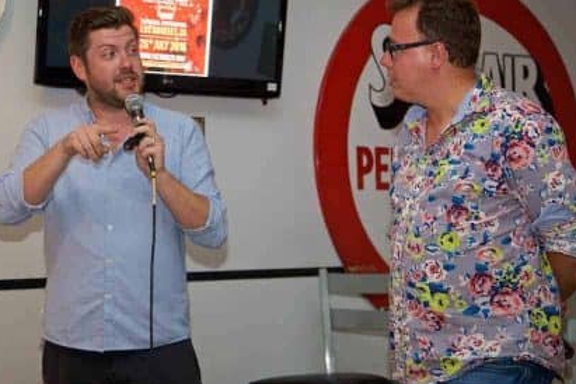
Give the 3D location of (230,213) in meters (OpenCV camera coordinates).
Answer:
(-0.23, 0.09, 4.62)

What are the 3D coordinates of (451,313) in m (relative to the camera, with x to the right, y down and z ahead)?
(0.34, 0.25, 2.45)

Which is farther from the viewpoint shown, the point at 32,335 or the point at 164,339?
the point at 32,335

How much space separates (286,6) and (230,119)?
19.6 inches

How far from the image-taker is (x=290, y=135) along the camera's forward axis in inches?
188

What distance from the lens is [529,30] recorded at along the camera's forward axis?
5492 millimetres

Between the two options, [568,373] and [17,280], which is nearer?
[568,373]

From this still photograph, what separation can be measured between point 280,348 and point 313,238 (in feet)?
1.54

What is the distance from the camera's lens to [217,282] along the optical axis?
457cm

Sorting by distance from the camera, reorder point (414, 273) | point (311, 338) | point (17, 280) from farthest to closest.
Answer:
1. point (311, 338)
2. point (17, 280)
3. point (414, 273)

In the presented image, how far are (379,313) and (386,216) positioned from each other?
599mm

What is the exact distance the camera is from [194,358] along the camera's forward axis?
302 cm

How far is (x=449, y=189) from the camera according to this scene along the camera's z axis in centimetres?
248

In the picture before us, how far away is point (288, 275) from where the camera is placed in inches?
188

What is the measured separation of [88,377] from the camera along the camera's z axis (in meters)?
2.91

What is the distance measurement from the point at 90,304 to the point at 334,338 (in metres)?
2.21

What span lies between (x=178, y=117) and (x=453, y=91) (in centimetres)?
84

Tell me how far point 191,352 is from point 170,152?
1.72 feet

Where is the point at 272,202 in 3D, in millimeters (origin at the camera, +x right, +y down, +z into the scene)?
(-63, 43, 4729)

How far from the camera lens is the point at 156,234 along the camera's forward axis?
2.98 m

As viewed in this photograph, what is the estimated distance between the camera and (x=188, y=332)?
3040 millimetres

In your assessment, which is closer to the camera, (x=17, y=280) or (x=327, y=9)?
(x=17, y=280)

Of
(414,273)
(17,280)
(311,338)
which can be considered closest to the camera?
(414,273)
